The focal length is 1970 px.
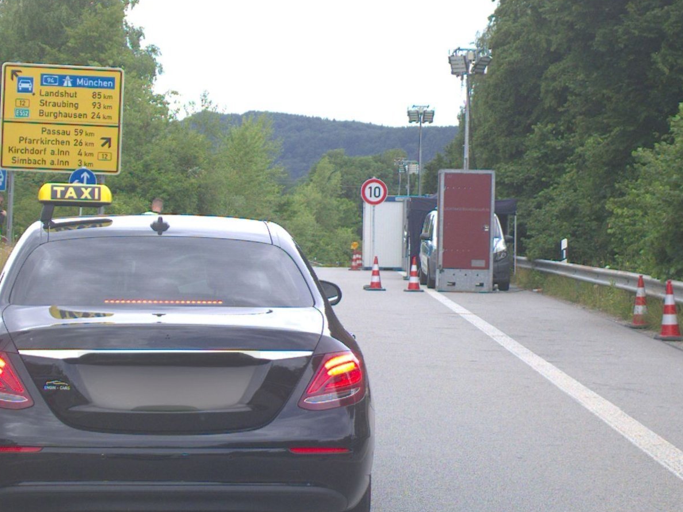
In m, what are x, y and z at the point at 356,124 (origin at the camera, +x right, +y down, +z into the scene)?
(0.34, -2.93, 44.08)

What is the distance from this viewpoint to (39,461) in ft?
24.8

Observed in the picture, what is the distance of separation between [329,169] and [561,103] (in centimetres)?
1972

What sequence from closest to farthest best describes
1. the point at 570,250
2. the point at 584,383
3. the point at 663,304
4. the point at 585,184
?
the point at 584,383, the point at 663,304, the point at 570,250, the point at 585,184

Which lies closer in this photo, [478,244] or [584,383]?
[584,383]

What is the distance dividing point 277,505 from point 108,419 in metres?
0.73

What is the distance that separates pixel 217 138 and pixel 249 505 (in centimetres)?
5799

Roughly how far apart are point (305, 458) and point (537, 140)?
55647 mm

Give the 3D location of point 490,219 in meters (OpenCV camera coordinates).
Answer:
(3.29, -0.80, 43.61)

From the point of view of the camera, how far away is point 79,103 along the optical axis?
5365 cm

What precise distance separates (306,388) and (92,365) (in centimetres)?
85

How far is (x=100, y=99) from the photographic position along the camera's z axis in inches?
2118

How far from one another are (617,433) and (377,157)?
30283mm

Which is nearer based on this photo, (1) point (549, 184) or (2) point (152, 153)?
(1) point (549, 184)

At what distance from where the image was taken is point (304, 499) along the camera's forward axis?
763 centimetres

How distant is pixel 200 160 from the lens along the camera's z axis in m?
65.7

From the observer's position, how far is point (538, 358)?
21550mm

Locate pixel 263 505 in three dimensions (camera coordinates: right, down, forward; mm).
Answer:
(-301, 953, 7571)

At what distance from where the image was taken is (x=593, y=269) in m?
40.1

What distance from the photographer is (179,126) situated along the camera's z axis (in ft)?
218

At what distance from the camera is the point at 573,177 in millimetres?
59242

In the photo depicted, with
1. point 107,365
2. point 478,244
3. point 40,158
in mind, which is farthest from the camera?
point 40,158

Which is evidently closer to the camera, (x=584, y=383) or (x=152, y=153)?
(x=584, y=383)
